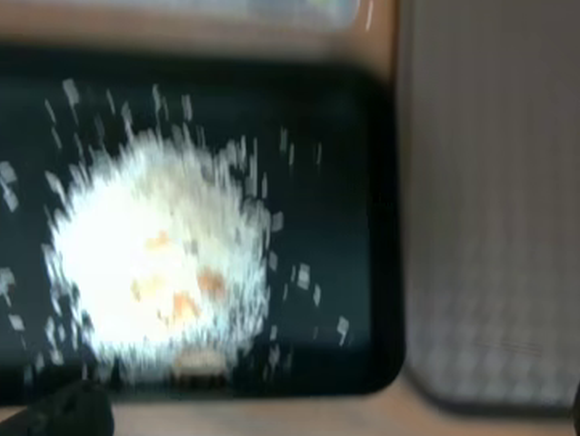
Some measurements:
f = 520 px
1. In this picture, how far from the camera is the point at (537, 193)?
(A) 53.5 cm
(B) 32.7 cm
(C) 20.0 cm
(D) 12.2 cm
(B) 32.7 cm
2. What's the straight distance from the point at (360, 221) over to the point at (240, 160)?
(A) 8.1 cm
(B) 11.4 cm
(A) 8.1 cm
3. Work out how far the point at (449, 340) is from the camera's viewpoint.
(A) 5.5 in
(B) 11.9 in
(B) 11.9 in
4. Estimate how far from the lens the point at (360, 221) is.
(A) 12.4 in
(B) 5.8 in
(A) 12.4 in
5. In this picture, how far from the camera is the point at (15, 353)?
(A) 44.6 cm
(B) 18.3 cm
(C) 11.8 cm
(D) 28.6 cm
(D) 28.6 cm
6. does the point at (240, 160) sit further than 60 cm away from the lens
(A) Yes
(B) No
(B) No
